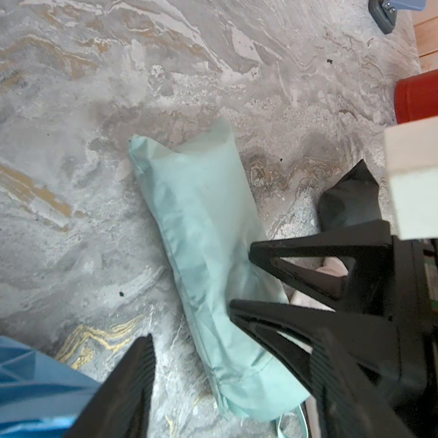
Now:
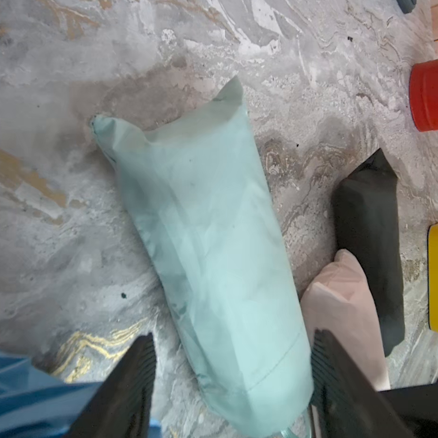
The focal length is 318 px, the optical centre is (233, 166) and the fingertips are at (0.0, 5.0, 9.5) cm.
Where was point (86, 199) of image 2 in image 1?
[88, 210]
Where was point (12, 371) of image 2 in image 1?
[21, 361]
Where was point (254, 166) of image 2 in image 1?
[242, 179]
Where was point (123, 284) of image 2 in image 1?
[121, 284]
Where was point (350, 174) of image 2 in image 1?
[335, 184]
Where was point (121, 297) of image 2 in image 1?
[119, 295]
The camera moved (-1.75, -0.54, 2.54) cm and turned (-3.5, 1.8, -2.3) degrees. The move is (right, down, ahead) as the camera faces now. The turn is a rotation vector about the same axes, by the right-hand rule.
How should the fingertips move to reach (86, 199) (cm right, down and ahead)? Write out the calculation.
In image 1: (88, 210)
Lens distortion: small, but non-square pixels can throw off triangulation
Estimated depth ≈ 14.5 cm
Right of the camera = (x - centre x) * depth / focal length = (86 - 233) * 14.5 / 318 = -6.7 cm
Down from the camera = (y - centre y) * depth / focal length = (199 - 166) * 14.5 / 318 = 1.5 cm
Offset = (right, down, depth) - fingertips = (-6.7, 1.5, 14.5) - (0.0, 5.0, 9.5) = (-6.7, -3.5, 5.0) cm
Between the fingers? no
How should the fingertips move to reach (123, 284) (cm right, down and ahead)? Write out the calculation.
In image 1: (121, 284)
Lens distortion: small
With the camera's turn undone = (121, 284) rotated by (3.5, -1.8, 2.3) degrees = (108, 259)
Parallax in y = 259 - 284 = -25 px
Pixels from centre = 259 - 166 = 93 px
Depth = (focal length * move down - pixels from centre * move ahead) / parallax = (318 * (-0.54) - 93 * 2.54) / (-25) = (-171.72 - 236.22) / (-25) = -407.94 / (-25) = 16.3 cm
Right of the camera ≈ -5.7 cm
Down from the camera ≈ 5.7 cm
Offset = (right, down, depth) - fingertips = (-5.7, 5.7, 16.3) - (0.0, 5.0, 9.5) = (-5.7, 0.7, 6.8) cm
Between the fingers? no
